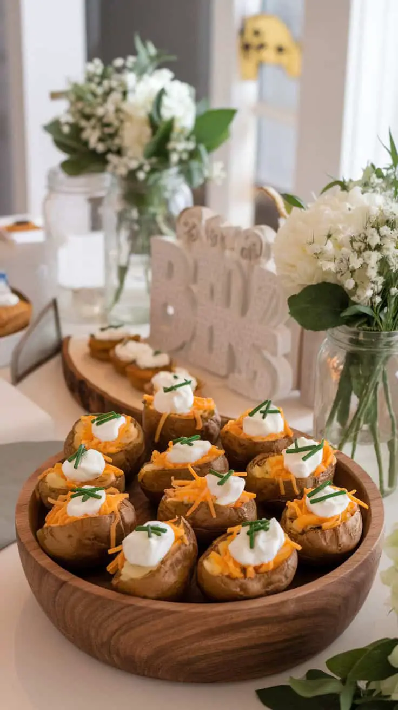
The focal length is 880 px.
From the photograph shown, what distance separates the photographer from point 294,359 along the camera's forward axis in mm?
1450

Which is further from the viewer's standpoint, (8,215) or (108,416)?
(8,215)

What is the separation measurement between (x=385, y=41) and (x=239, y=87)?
0.92 meters

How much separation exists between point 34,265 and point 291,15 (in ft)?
4.39

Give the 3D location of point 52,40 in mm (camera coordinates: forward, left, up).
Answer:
(3049, 507, 1090)

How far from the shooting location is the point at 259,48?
9.20ft

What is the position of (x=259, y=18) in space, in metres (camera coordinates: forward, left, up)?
(2.81, -0.19, 1.08)

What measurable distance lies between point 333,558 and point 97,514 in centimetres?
24

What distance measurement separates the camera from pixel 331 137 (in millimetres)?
2250

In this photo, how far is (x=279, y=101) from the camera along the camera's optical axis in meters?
2.98

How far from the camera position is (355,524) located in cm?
89

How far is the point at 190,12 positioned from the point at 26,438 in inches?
122

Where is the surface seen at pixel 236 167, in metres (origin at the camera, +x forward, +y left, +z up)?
(3.13, -0.13, 0.67)

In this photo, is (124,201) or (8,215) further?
(8,215)

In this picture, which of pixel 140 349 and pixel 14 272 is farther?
pixel 14 272

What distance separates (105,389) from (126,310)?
0.40 metres

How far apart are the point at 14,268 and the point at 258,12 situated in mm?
1336

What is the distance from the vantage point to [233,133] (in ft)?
10.0

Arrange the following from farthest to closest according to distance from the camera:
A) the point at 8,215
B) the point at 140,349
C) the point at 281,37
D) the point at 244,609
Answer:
1. the point at 8,215
2. the point at 281,37
3. the point at 140,349
4. the point at 244,609

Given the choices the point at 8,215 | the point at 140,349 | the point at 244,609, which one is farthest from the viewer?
the point at 8,215

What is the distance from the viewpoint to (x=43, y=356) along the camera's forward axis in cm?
162

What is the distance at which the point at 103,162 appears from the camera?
70.2 inches

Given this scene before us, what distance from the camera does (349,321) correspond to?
3.55 ft
